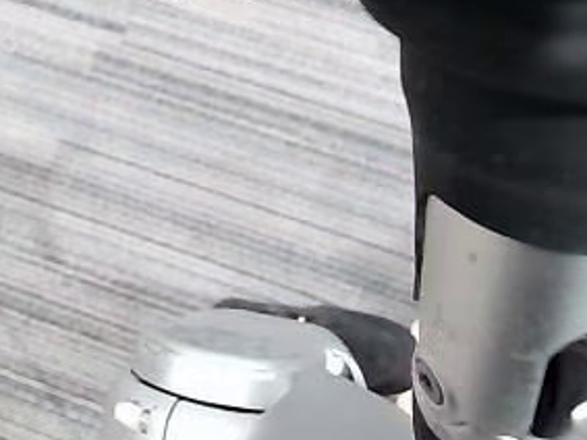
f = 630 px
### Range to point (334,152)?
(A) 0.59m (B) 1.30m (C) 2.85m
(A)

### Range to point (457,387)?
(A) 0.10m (B) 0.07m
(A)

### Range to point (198,61)?
(A) 0.60m (B) 5.44m (C) 1.25m (D) 2.61m
(A)

### Range to point (519,214)?
(A) 0.11m (B) 0.25m (C) 0.08m (D) 0.17m
(C)

### Range to point (384,200)?
(A) 0.59m (B) 0.41m
(A)

### Range to point (583,57)?
(A) 0.09m (B) 0.06m (C) 0.12m
(B)

